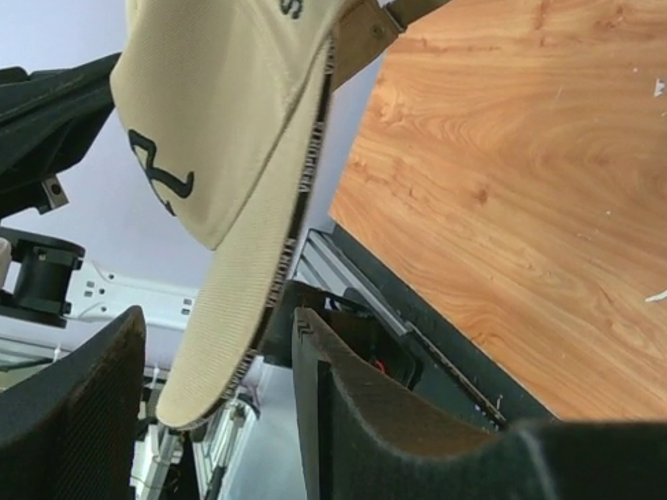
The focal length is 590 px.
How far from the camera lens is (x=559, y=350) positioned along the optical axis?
1.458 ft

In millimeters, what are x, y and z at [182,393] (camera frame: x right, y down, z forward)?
(-54, 51, 205)

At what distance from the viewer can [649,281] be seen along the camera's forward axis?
0.394 meters

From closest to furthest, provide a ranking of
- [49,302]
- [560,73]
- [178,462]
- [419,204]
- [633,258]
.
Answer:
[633,258]
[560,73]
[49,302]
[419,204]
[178,462]

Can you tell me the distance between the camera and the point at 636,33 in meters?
0.449

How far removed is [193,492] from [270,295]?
1375mm

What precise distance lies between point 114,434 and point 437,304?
512 mm

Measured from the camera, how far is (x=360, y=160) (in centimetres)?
83.8

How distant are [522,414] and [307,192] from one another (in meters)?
0.348

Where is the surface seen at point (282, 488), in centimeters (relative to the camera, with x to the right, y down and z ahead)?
(-7.2, 32.9, 81.4)

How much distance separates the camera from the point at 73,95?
25.4 cm

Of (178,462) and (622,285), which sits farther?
(178,462)

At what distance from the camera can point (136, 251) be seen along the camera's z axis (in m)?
0.867

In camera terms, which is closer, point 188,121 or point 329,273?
point 188,121

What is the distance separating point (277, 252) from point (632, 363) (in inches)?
11.73

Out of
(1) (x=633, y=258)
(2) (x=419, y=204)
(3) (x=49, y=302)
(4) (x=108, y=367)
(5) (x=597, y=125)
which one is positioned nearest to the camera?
(4) (x=108, y=367)

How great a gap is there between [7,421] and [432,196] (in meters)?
0.598

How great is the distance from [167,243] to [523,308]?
1.855 ft

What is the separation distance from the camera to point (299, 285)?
0.620 meters

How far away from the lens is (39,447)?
2.42 inches

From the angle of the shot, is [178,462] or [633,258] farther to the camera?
[178,462]

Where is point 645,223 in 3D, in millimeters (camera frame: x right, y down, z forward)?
(196, -17, 406)

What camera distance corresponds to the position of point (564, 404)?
42.8 cm
